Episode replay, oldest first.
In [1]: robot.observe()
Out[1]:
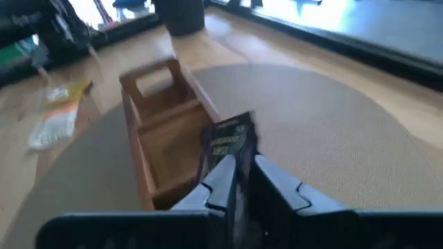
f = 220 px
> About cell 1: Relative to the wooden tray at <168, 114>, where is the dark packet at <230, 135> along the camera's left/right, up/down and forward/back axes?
Right by 5.6 cm, down by 1.6 cm and back by 9.2 cm
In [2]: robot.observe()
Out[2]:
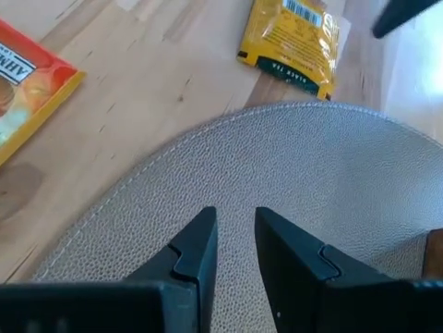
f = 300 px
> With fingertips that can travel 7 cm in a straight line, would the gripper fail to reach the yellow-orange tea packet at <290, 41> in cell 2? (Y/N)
Y
